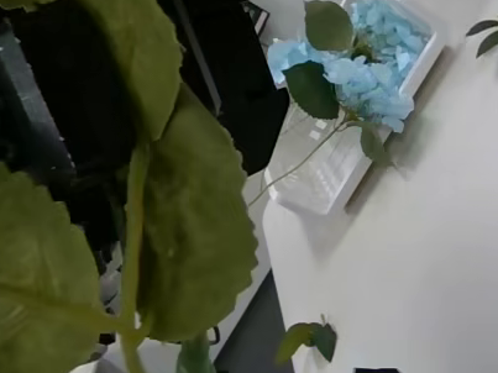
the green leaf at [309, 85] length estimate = 8.8 centimeters
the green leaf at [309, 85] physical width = 5.7 centimeters
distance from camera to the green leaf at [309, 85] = 69.8 centimeters
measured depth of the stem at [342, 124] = 76.0 centimeters
